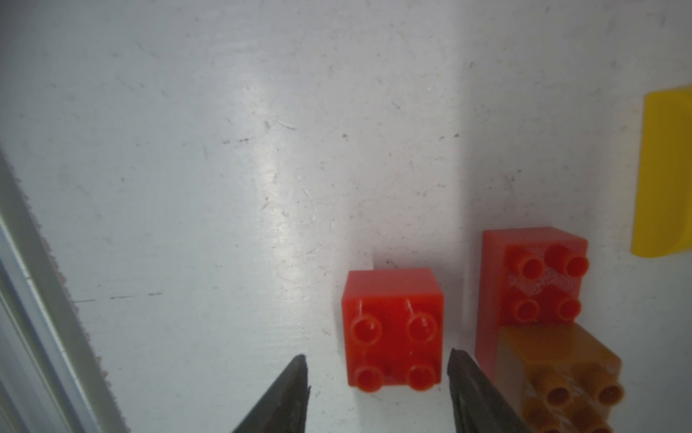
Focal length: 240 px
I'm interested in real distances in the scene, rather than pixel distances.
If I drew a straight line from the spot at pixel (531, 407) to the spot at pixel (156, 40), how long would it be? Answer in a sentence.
The distance of the spot at pixel (531, 407) from the spot at pixel (156, 40) is about 0.189 m.
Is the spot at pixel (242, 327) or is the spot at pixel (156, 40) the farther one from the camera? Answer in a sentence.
Of the two, the spot at pixel (242, 327) and the spot at pixel (156, 40), the farther is the spot at pixel (242, 327).
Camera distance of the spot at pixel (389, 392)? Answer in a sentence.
Looking through the camera, the spot at pixel (389, 392) is about 0.130 m away.
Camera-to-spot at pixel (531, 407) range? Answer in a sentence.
The distance from the camera to the spot at pixel (531, 407) is 0.087 m.
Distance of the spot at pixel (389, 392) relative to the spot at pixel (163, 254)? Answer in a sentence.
The direct distance between the spot at pixel (163, 254) and the spot at pixel (389, 392) works out to 0.130 m.
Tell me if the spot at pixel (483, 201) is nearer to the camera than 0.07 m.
No.
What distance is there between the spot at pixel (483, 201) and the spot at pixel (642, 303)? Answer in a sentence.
The direct distance between the spot at pixel (483, 201) and the spot at pixel (642, 303) works out to 0.096 m.
